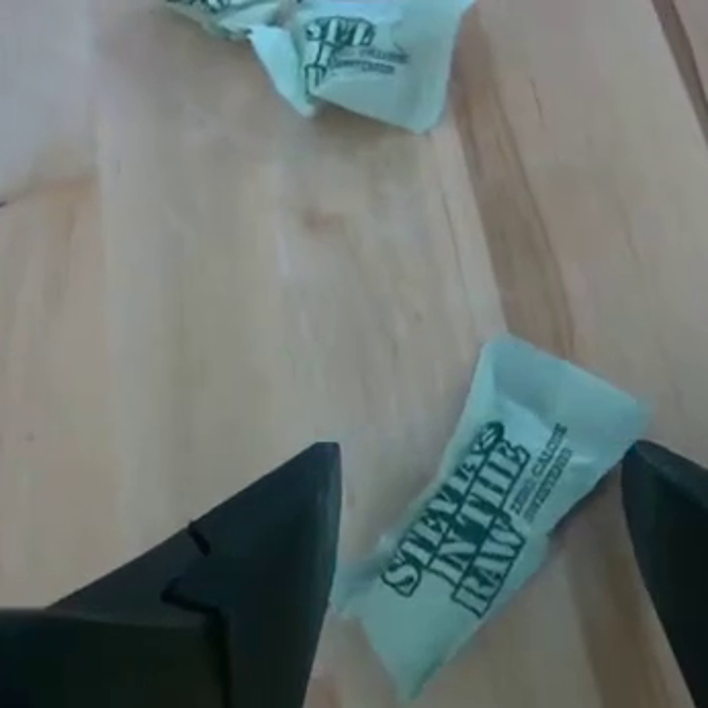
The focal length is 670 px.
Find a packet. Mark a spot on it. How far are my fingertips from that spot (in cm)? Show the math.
Where the fingertips would meet: pixel (499, 479), depth ≈ 10.9 cm
Packet: pixel (549, 426), depth ≈ 11.1 cm
Forward = object depth - fingertip depth = 11.1 - 10.9 = 0.2 cm
Right of the fingertips ≈ 0.8 cm
Down from the fingertips ≈ -0.8 cm
Straight-line distance = √(forward² + right² + down²) = √(0.2² + 0.8² + (-0.8)²) = 1.1 cm
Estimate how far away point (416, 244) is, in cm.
13.0
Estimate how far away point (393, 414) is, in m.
0.12
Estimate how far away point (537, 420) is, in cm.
11.2
